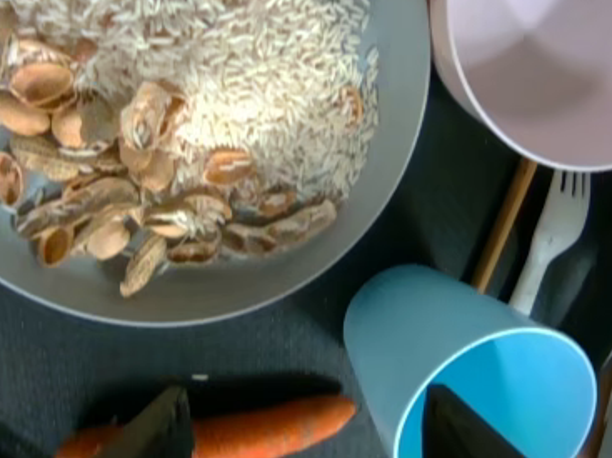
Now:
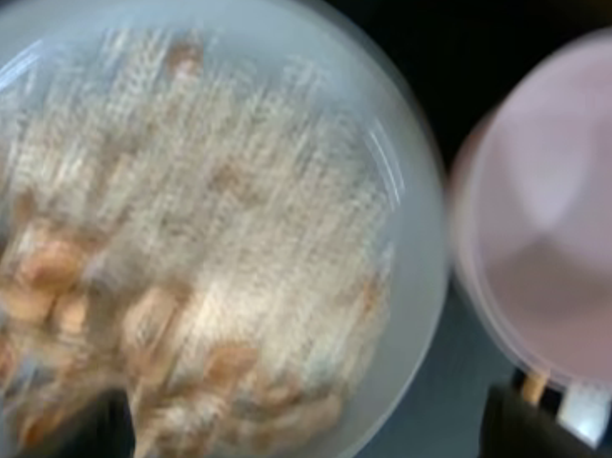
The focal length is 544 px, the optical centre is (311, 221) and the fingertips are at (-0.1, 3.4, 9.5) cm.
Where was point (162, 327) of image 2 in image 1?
[158, 131]
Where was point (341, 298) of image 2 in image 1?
[328, 105]
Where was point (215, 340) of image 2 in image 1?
[210, 146]
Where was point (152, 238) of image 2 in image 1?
[137, 42]
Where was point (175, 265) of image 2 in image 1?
[164, 67]
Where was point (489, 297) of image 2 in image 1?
[469, 95]
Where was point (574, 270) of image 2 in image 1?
[556, 70]
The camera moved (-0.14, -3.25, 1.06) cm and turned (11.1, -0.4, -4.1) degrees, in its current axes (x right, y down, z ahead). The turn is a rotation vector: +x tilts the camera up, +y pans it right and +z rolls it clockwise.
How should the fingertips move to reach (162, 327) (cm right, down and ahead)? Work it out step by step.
In image 1: (158, 131)
Lens distortion: small
Without the rotation = (158, 131) rotated by (-11.1, 0.4, 4.1) degrees = (167, 227)
Disparity in y = 227 - 327 = -100 px
Pixels from centre = 227 - 221 = 6 px
Depth = (focal length · move down - pixels from centre · move ahead) / disparity = (544 · (-3.25) - 6 · 1.06) / (-100) = (-1768 - 6.36) / (-100) = -1774.36 / (-100) = 17.7 cm
Right of the camera = (x - centre x) · depth / focal length = (162 - 311) · 17.7 / 544 = -4.8 cm
Down from the camera = (y - centre y) · depth / focal length = (327 - 221) · 17.7 / 544 = 3.4 cm
From the fingertips = (right, down, depth) - fingertips = (-4.8, 3.4, 17.7) - (-0.1, 3.4, 9.5) = (-4.7, 0.0, 8.2) cm
Between the fingers? no
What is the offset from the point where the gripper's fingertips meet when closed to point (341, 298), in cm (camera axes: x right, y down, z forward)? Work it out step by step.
In image 1: (328, 105)
Lens distortion: small
Without the rotation = (328, 105) rotated by (-11.1, 0.4, 4.1) degrees = (336, 214)
Disparity in y = 214 - 298 = -84 px
Pixels from centre = 214 - 221 = -7 px
Depth = (focal length · move down - pixels from centre · move ahead) / disparity = (544 · (-3.25) - (-7) · 1.06) / (-84) = (-1768 - (-7.42)) / (-84) = -1760.58 / (-84) = 21.0 cm
Right of the camera = (x - centre x) · depth / focal length = (341 - 311) · 21.0 / 544 = 1.2 cm
Down from the camera = (y - centre y) · depth / focal length = (298 - 221) · 21.0 / 544 = 3.0 cm
From the fingertips = (right, down, depth) - fingertips = (1.2, 3.0, 21.0) - (-0.1, 3.4, 9.5) = (1.3, -0.4, 11.5) cm
Between the fingers? no
